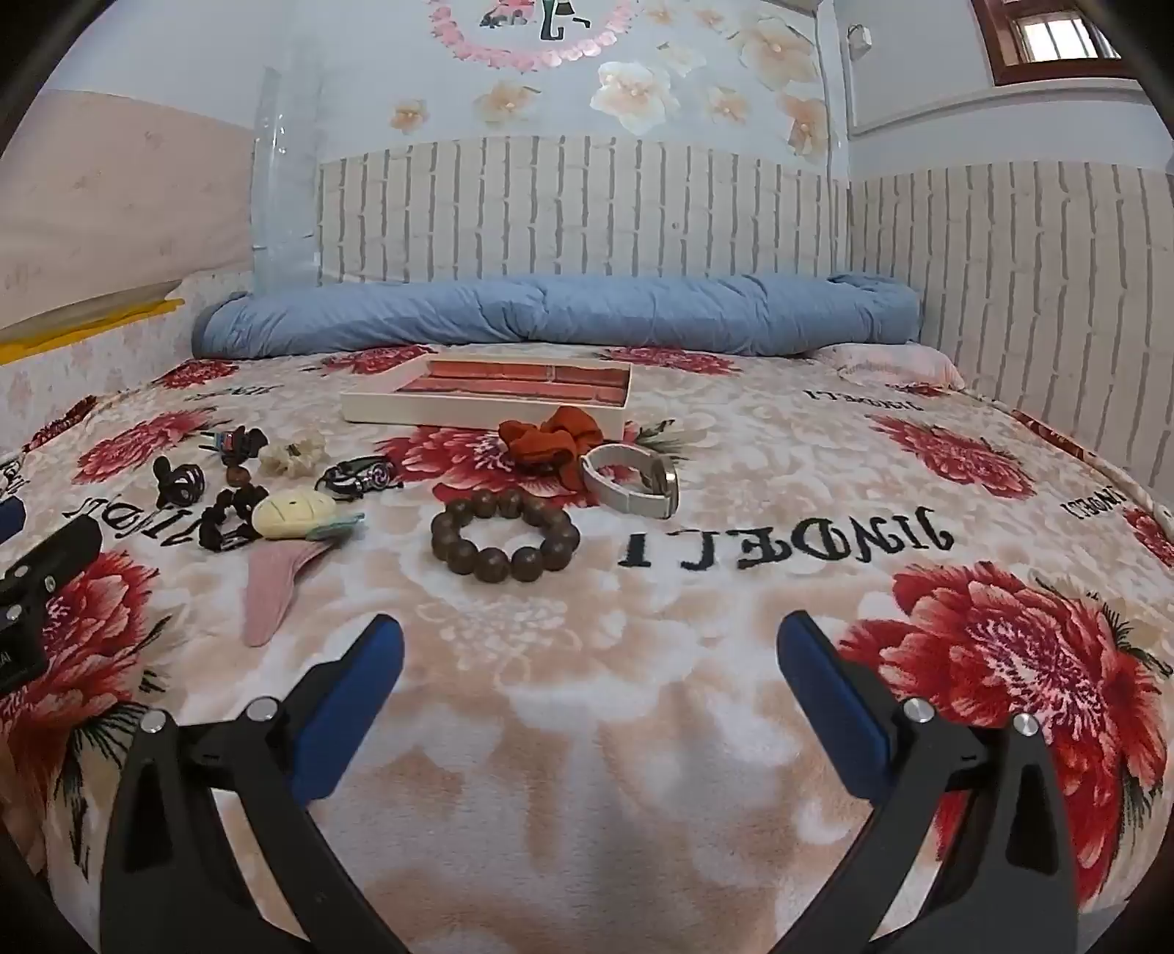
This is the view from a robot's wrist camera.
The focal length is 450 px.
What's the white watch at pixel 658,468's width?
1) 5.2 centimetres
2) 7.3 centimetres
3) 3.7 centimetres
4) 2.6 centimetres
2) 7.3 centimetres
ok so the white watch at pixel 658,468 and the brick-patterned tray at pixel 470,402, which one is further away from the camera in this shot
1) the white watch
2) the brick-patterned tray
2) the brick-patterned tray
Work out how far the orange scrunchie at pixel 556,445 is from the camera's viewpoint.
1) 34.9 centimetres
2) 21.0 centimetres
1) 34.9 centimetres
